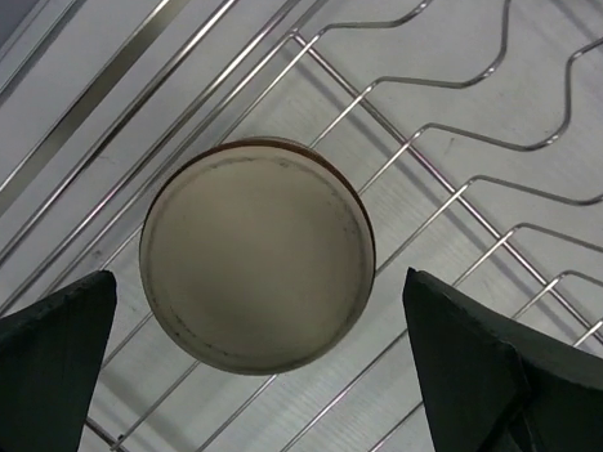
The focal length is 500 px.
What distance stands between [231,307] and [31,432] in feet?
0.180

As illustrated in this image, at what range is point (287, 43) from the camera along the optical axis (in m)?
0.242

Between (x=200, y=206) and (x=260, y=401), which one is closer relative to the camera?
(x=200, y=206)

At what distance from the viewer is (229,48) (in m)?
0.241

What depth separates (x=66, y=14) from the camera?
0.778ft

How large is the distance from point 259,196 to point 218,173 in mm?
12

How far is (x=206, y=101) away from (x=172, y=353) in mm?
127

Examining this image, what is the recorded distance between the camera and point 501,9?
244 millimetres

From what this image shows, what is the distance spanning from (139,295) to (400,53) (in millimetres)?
175

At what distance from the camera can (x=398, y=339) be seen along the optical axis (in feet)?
0.841

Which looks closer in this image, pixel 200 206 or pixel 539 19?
pixel 200 206

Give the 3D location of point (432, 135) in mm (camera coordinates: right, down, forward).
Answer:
(64, -44, 249)

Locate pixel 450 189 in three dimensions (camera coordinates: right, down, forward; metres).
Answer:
(0.072, -0.018, 0.248)

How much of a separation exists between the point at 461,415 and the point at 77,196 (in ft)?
0.684

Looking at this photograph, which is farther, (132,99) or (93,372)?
(132,99)

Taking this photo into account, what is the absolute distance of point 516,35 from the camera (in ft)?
0.806

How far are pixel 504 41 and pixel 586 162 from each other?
73 mm

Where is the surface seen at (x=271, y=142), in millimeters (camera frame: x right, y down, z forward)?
(-8, -23, 136)

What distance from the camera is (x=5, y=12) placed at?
23.6cm

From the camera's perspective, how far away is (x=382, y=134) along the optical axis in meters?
0.248

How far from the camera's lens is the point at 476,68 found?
247mm
